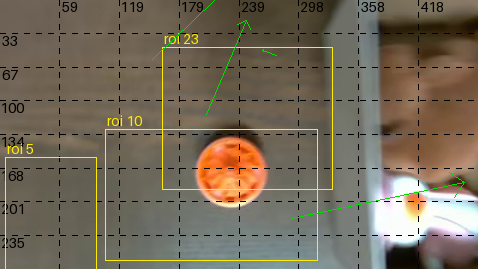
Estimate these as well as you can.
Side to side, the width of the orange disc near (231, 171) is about 5.2 cm.
